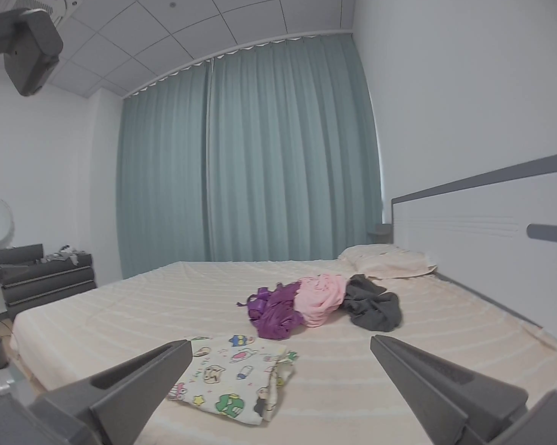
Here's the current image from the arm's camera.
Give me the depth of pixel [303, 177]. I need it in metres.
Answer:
1.834 metres
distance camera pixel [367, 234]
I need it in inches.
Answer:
70.6 inches
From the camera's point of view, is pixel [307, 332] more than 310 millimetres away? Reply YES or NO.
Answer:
YES
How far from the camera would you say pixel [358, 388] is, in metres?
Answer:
0.275 metres
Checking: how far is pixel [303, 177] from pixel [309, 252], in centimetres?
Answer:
70.9 centimetres
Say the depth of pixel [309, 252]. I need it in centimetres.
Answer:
181.9 centimetres
